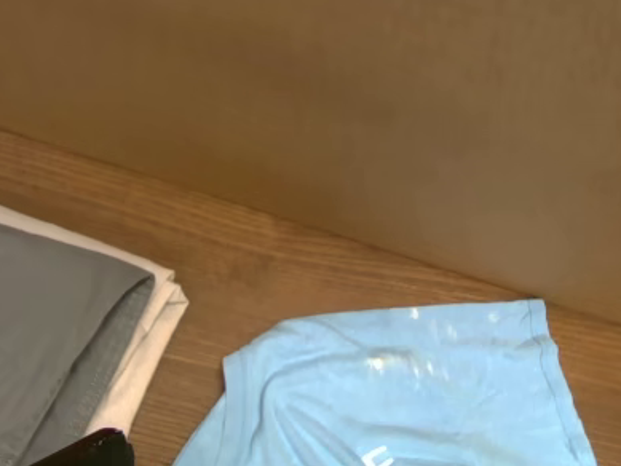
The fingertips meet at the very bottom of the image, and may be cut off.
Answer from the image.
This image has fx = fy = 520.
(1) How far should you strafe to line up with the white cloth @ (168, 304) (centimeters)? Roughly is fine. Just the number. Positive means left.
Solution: +18
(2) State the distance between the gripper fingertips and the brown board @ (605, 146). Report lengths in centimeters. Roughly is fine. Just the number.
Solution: 32
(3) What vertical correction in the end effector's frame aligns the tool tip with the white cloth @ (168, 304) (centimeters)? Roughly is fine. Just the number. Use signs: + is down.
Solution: +14
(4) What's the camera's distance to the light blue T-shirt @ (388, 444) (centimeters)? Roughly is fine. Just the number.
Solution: 45
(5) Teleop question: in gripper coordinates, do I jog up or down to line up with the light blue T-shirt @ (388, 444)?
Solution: down
